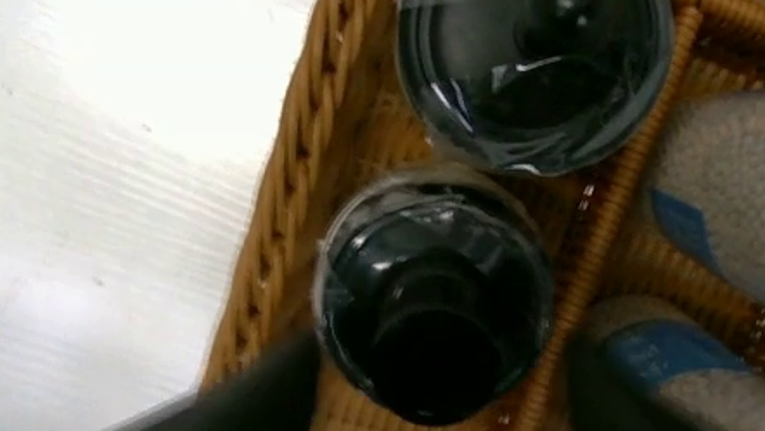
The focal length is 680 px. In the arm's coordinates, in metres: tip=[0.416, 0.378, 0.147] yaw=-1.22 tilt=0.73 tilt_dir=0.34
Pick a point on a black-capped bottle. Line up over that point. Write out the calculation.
Black-capped bottle: at (435, 270)
Going straight down, the gripper lands at: (440, 340)
Offset right in the picture ≈ -0.001 m
Offset up in the picture ≈ 0.016 m
Picture right, in the arm's axes = (cos(yaw), sin(yaw)) = (cos(-1.22), sin(-1.22)) = (0.344, -0.939)
Picture up, in the arm's axes = (-sin(yaw), cos(yaw)) = (0.939, 0.344)
Move = offset right × picture right + offset up × picture up = -0.001 × (0.344, -0.939) + 0.016 × (0.939, 0.344) = (0.015, 0.006) m
Goal = tip + move = (0.416, 0.378) + (0.015, 0.006) = (0.431, 0.384) m
Length of the move = √(0.015² + 0.006²) = 0.016 m
Lined up already (within 0.02 m)? 0.016 < 0.02, so yes
